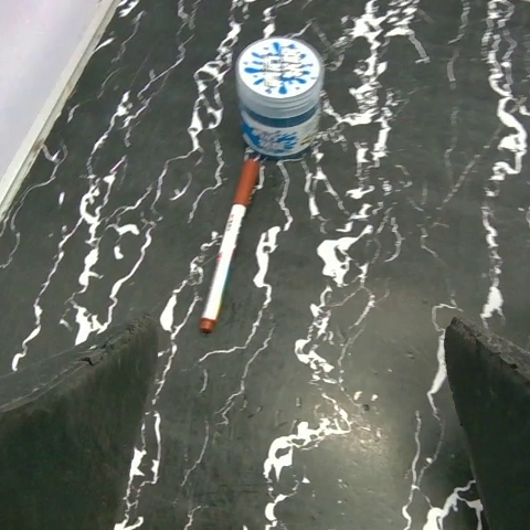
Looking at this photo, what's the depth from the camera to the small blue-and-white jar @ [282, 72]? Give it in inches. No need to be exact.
Its depth is about 14 inches.
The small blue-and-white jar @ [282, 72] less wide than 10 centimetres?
Yes
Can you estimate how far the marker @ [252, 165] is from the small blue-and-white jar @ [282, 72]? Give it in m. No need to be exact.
0.07 metres
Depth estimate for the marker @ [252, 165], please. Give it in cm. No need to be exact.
Depth: 38 centimetres.
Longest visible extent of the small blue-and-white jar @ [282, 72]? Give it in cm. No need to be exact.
It comes to about 9 centimetres.
